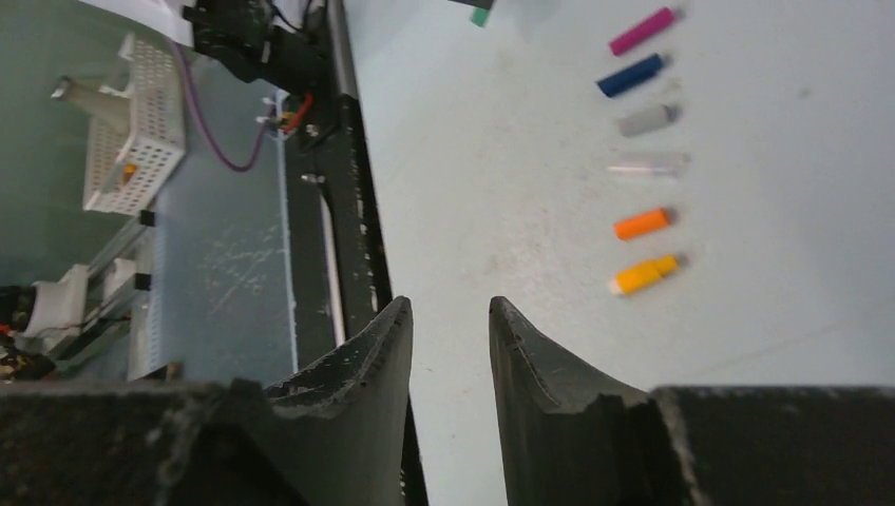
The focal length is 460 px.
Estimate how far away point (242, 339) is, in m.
0.543
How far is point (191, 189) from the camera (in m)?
0.729
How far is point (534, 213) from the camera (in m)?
0.336
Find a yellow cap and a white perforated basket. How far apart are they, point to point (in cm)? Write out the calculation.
Yellow cap: pixel (635, 278), depth ≈ 27.1 cm
White perforated basket: pixel (150, 150), depth ≈ 74.6 cm
Offset in the image plane ≈ 63.8 cm
Depth offset = 74.6 - 27.1 = 47.5 cm
Distance = √(offset in the image plane² + depth offset²) = √(63.8² + 47.5²) = 79.5 cm
